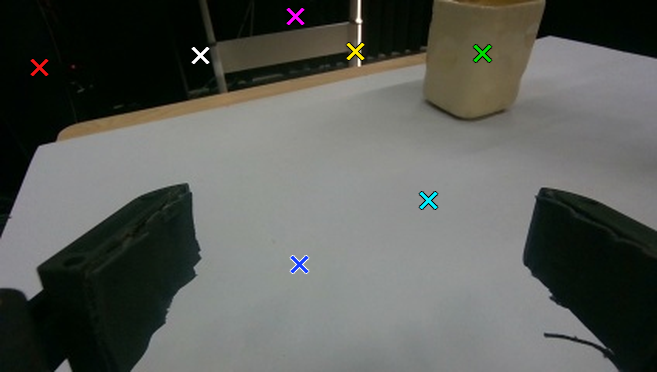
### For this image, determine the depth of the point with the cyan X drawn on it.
It's roughly 254 mm from the lens.

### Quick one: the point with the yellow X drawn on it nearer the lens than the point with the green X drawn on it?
No

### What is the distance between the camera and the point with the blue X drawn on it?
I'd say 210 mm.

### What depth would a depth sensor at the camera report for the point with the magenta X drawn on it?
The camera is 1901 mm from the point with the magenta X drawn on it.

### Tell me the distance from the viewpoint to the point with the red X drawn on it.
It's roughly 1043 mm from the lens.

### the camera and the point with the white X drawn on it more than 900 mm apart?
Yes

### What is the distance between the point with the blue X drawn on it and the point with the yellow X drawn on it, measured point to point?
I get 1787 mm.

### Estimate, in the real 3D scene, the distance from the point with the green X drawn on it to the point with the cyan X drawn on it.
Looks like 160 mm.

